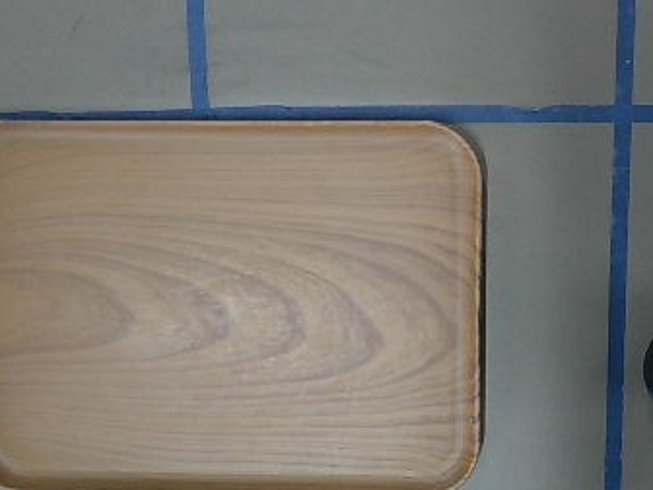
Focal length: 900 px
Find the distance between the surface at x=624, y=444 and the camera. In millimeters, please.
521 millimeters
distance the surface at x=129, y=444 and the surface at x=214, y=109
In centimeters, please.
20.9 centimeters
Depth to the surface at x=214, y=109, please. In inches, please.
21.0 inches
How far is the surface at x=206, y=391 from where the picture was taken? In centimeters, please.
55.1 centimeters
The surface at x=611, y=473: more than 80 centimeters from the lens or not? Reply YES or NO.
NO
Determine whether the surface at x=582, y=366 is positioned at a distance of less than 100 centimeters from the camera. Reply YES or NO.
YES
